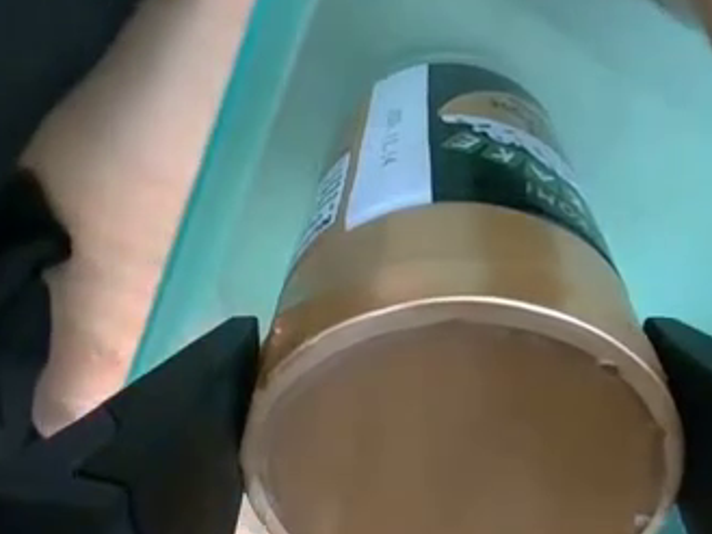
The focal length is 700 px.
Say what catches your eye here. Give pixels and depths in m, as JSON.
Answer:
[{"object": "tan round jar", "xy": [453, 375], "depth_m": 0.089}]

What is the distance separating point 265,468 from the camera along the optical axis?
0.093 m

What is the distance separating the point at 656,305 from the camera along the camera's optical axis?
21.4 centimetres

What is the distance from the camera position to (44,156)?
0.199 m

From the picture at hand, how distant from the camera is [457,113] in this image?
4.87 inches

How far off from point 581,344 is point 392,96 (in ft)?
0.247

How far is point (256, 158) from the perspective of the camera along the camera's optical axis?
196 millimetres

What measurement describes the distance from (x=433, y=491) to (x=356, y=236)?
37 mm

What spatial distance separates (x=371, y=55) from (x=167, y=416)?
0.424 feet

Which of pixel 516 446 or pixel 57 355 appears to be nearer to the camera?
pixel 516 446

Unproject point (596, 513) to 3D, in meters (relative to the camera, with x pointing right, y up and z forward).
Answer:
(0.033, -0.034, 0.096)

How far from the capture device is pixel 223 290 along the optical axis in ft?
0.724

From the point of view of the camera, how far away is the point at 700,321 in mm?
216

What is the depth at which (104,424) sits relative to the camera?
0.071 m

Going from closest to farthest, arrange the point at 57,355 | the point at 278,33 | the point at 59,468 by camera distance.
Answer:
1. the point at 59,468
2. the point at 278,33
3. the point at 57,355

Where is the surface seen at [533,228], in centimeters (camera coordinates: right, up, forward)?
(2.4, 0.5, 9.4)

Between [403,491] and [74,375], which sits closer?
[403,491]

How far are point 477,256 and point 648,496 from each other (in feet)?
0.130
